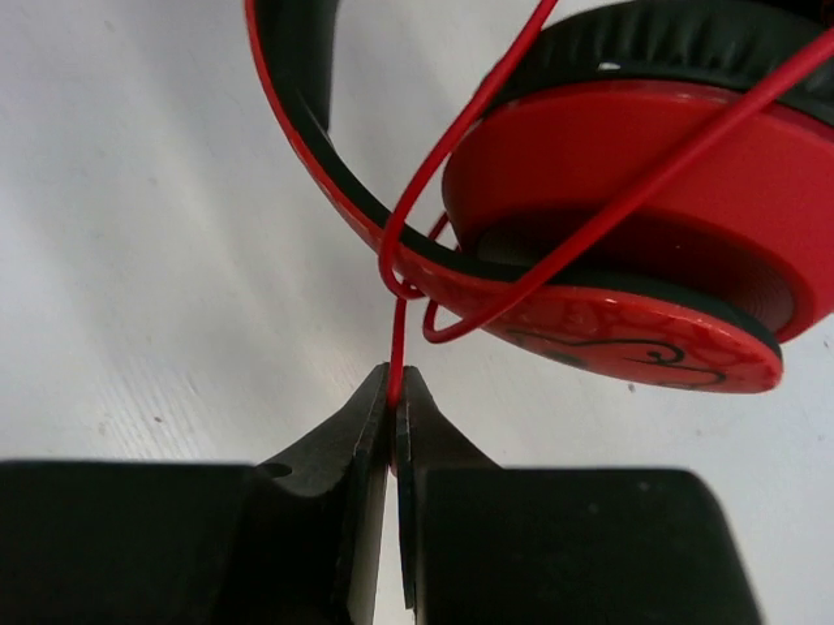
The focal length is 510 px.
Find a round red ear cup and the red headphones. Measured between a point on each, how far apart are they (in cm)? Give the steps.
Round red ear cup: pixel (635, 328), depth ≈ 9.5 cm
Red headphones: pixel (682, 292), depth ≈ 8.9 cm
Gap across the image ≈ 0.9 cm
Depth gap = 9.5 - 8.9 = 0.6 cm
Distance = √(gap across the image² + depth gap²) = √(0.9² + 0.6²) = 1.1 cm
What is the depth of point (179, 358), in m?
0.31
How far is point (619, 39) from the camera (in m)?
0.08
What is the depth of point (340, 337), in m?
0.33
